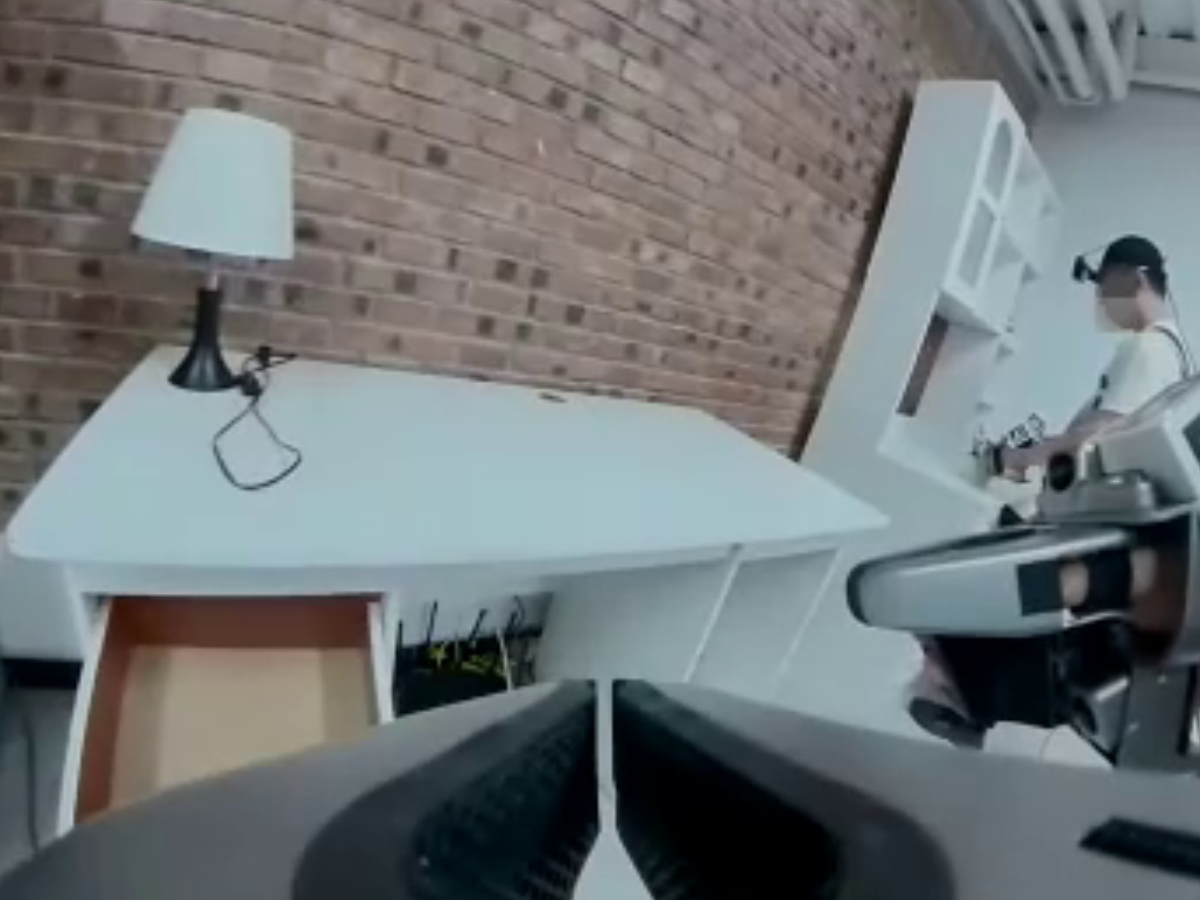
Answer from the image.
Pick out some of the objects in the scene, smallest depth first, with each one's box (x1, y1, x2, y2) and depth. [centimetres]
1. white table lamp: [133, 109, 294, 392], 54.3 cm
2. white shelf unit: [535, 546, 847, 700], 117.3 cm
3. white shelf unit: [780, 81, 1060, 732], 132.7 cm

